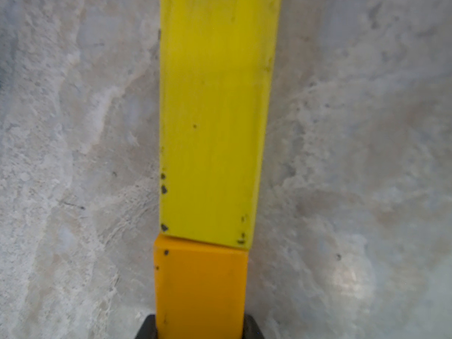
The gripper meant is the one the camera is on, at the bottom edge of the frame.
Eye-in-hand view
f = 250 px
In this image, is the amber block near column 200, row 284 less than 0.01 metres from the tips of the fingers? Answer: No.
